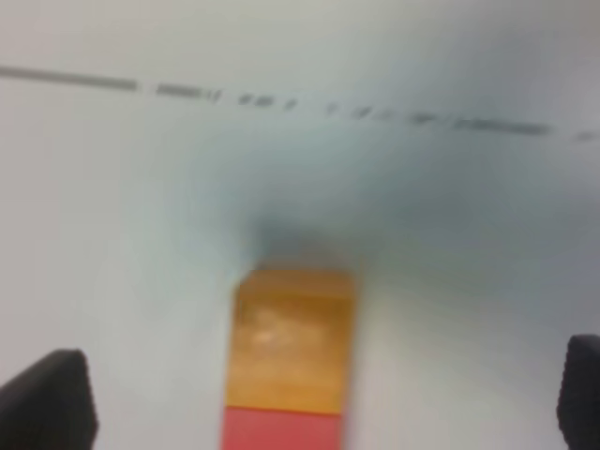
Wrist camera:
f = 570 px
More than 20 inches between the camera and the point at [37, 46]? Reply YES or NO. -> NO
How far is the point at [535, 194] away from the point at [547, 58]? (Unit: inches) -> 1.9 inches
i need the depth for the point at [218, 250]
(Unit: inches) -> 9.0 inches
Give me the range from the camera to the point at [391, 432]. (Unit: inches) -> 8.9 inches
